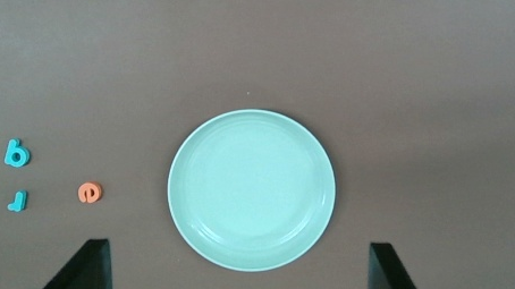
Find an empty green plate and give the pixel. If something is missing from the image, reply "not visible".
x=253, y=192
